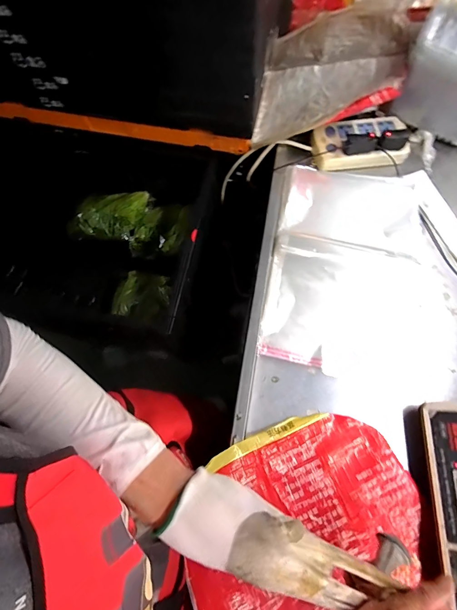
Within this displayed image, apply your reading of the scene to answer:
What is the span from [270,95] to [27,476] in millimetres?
793

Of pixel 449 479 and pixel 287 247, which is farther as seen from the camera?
pixel 287 247

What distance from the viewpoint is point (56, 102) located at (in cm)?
66.3

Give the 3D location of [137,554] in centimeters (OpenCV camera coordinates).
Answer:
(-6.8, 18.6, 24.1)

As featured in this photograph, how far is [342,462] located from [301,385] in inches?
4.88

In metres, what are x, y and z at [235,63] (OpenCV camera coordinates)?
(0.011, -0.383, 0.514)

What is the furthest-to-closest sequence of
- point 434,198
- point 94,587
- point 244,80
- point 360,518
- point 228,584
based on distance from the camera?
point 434,198, point 244,80, point 360,518, point 228,584, point 94,587

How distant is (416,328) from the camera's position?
55.5cm

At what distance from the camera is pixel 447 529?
425 millimetres

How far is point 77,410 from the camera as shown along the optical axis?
29.2 cm

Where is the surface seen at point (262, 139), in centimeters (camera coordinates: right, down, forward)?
(6.9, -33.5, 65.5)

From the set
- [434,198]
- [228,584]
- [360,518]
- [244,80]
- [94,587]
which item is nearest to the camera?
[94,587]

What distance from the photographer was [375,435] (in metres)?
0.496

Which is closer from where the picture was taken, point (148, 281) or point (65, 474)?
point (65, 474)

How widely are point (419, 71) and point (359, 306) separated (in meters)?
0.466

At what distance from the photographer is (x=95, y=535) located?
0.210 metres

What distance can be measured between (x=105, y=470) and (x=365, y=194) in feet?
2.072

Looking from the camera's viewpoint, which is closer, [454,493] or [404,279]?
[454,493]

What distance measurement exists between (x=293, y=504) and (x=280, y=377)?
18.0cm

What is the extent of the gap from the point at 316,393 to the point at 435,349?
8.67 inches

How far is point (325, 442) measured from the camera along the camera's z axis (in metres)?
0.493

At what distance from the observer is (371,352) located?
54.3 cm

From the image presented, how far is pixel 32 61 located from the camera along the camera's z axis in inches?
23.07
